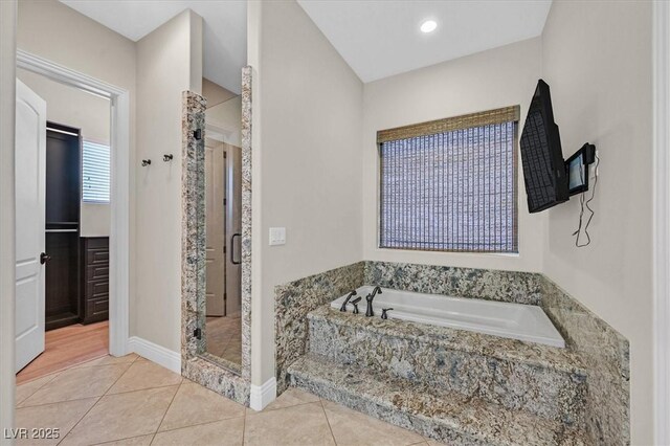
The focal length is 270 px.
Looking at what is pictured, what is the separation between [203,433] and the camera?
1527 mm

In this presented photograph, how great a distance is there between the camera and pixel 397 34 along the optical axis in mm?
2344

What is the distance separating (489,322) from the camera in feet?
7.55

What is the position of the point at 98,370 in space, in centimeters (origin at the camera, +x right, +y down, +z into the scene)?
(-187, 117, 217)

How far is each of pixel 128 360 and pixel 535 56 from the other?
4.35 metres

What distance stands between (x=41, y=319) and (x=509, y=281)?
415 cm

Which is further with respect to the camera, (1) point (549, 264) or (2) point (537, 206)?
(1) point (549, 264)

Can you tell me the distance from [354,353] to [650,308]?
155 centimetres

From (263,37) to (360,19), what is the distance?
36.1 inches

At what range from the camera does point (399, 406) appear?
1578 mm

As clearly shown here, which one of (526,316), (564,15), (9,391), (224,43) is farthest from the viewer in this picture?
(224,43)

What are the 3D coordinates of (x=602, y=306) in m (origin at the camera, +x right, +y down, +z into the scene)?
(1.20, 0.37, 1.22)

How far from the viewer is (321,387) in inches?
72.2

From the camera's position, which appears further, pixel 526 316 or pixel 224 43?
pixel 224 43

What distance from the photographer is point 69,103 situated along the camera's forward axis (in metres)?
3.12

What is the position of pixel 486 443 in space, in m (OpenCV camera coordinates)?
(0.75, 1.10, 1.36)

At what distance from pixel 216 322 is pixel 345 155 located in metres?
2.27

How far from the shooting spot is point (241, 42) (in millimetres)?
2576

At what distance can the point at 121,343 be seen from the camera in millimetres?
2383

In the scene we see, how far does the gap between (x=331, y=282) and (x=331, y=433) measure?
113cm

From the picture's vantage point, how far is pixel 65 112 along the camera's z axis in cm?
309

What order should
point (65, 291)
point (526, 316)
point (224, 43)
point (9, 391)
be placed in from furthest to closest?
point (65, 291), point (224, 43), point (526, 316), point (9, 391)

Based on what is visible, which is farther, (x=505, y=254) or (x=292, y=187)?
(x=505, y=254)
